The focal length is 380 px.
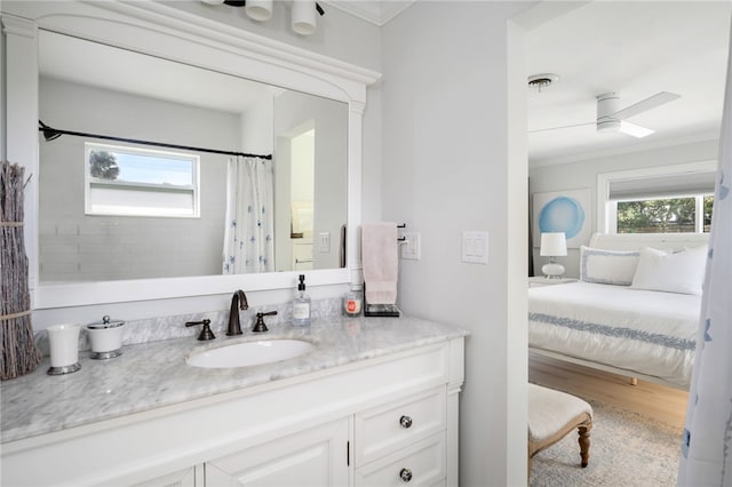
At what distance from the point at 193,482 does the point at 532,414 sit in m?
1.43

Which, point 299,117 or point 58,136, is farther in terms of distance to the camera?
point 299,117

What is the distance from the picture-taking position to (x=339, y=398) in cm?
117

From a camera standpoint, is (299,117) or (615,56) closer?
(299,117)

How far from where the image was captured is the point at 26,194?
3.82 ft

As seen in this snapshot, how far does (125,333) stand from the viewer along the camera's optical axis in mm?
1275

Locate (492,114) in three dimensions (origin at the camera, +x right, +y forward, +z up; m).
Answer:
(0.47, 1.41, 0.48)

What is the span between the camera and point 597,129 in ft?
10.4

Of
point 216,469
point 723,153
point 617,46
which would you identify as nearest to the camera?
point 723,153

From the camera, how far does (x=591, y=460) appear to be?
2090 mm

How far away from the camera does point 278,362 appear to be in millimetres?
1110

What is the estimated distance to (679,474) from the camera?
0.78m

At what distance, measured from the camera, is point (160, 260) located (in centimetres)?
138

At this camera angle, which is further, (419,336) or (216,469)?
(419,336)

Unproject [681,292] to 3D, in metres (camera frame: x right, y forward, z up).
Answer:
(2.79, 3.35, -0.43)

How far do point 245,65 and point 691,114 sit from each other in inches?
160

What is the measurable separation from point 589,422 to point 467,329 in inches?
40.9

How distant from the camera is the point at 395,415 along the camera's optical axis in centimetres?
131

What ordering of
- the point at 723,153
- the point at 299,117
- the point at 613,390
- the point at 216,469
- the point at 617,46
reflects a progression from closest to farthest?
1. the point at 723,153
2. the point at 216,469
3. the point at 299,117
4. the point at 617,46
5. the point at 613,390

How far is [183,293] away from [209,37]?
38.5 inches

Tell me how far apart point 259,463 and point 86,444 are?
1.36 feet

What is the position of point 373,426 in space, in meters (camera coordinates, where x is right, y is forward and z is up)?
(0.02, 1.25, -0.61)

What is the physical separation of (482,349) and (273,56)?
1469 millimetres
